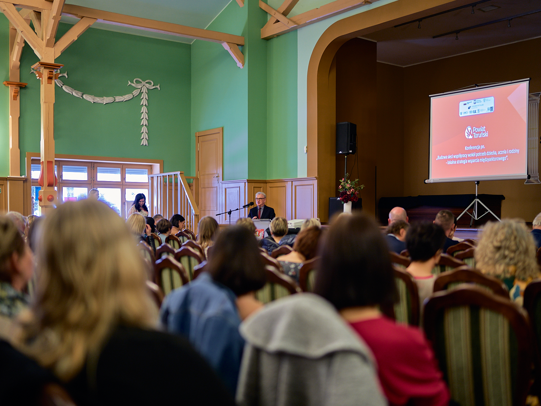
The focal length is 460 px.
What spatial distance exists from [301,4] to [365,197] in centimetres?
411

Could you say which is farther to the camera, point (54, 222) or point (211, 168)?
point (211, 168)

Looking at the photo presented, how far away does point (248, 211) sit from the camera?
9.43 m

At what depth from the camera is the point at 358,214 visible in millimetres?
1268

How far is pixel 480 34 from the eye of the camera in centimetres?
996

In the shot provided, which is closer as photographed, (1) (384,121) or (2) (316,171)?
(2) (316,171)

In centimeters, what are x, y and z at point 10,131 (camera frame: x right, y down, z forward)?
(-520, -142, 924)

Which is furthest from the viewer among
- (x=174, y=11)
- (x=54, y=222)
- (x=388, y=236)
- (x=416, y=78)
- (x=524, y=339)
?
(x=416, y=78)

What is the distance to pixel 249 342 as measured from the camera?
0.98 m

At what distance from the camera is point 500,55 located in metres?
10.8

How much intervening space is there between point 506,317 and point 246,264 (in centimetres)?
83

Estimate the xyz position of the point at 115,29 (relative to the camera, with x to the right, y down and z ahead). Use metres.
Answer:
(-3.44, -3.86, 10.30)

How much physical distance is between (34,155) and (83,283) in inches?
382

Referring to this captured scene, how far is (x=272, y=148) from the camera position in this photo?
9.58 metres

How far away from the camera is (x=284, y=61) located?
30.3 feet

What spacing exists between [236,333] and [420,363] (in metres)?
0.48

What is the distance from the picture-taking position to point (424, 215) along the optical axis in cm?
1018

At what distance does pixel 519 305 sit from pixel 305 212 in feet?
22.2

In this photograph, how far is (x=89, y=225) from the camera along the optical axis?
909 mm

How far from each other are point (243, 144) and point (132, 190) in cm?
327

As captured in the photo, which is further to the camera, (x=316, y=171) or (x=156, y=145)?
(x=156, y=145)

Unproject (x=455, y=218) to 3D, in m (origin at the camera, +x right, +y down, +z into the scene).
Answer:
(3.74, 0.31, 9.41)

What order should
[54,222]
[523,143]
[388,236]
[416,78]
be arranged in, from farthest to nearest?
[416,78] → [523,143] → [388,236] → [54,222]
